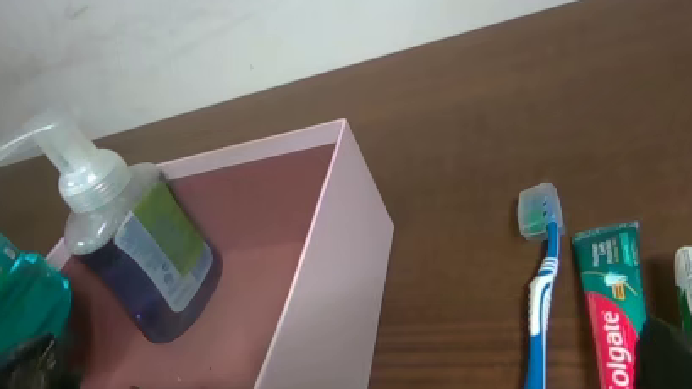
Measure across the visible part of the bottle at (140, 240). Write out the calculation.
True size ≈ 16.9 cm
Edges: (33, 118), (202, 310)
Apparent size = √((202 - 33)² + (310 - 118)²) = 256 px
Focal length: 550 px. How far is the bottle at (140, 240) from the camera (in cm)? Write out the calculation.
Depth = focal length × true size / apparent size = 550 × 16.9 / 256 = 36.3 cm
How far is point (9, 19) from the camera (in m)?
0.713
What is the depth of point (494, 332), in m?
0.285
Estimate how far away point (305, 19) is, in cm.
63.2
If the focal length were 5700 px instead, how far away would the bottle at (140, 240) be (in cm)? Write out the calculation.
Depth = focal length × true size / apparent size = 5700 × 16.9 / 256 = 376.3 cm
